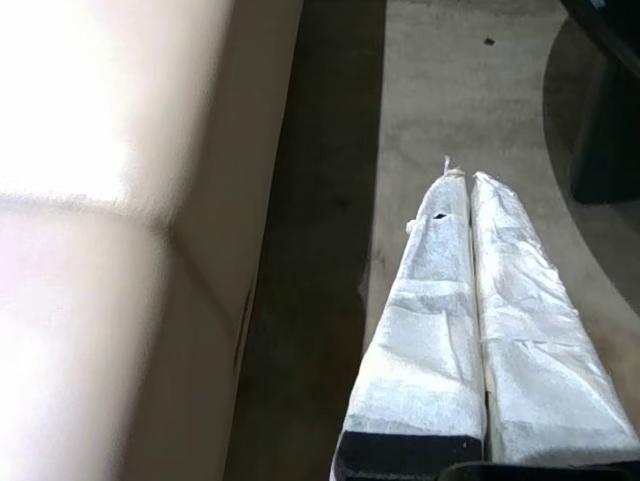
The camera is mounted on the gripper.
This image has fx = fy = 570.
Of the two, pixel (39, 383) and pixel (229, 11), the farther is pixel (229, 11).
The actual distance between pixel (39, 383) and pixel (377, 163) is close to 64.5 centimetres.
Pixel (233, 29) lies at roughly 44.7 centimetres from the camera.
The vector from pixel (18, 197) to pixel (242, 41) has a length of 20.9 centimetres.
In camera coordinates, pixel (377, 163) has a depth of 87.6 centimetres.
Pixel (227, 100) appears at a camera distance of 44.6 centimetres.
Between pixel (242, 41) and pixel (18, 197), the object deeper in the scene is pixel (242, 41).
